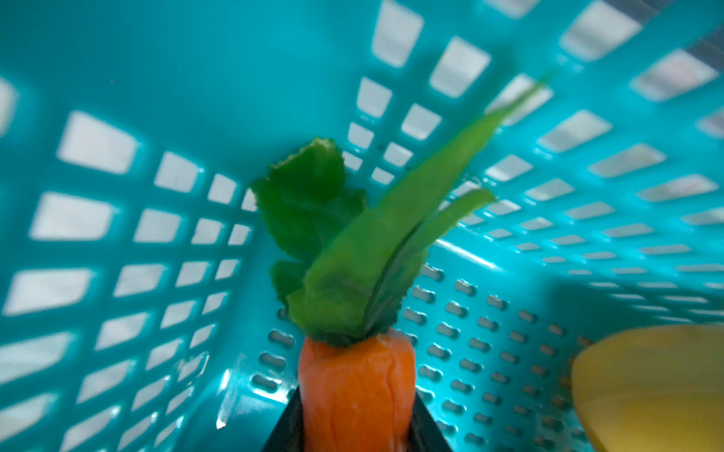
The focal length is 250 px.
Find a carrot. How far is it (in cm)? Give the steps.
Location: (355, 383)
Endpoints: (300, 390), (415, 390)
Size in the image = 415 - 300 = 115 px
Actual size ≈ 3.1 cm
Distance from the camera = focal length · actual size / size in the image = 250 · 3.1 / 115 = 6.7 cm
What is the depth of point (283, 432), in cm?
6.9
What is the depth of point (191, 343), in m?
0.079
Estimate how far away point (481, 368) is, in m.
0.108
